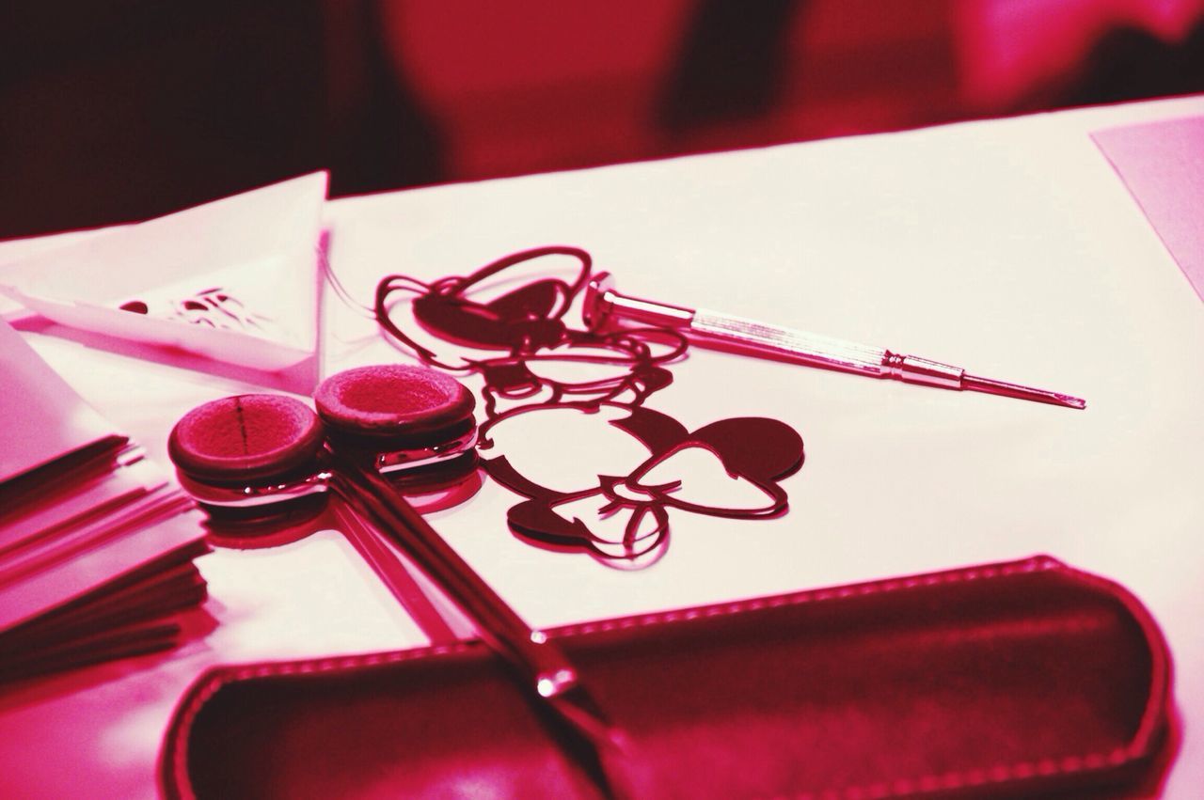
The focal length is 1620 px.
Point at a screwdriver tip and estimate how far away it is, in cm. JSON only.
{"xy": [1021, 392], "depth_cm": 33.9}
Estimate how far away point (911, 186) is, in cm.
42.9
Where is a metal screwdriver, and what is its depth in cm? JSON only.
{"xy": [796, 344], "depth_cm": 35.3}
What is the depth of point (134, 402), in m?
0.35
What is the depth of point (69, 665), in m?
0.28
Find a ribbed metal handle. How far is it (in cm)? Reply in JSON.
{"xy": [794, 342], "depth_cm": 35.4}
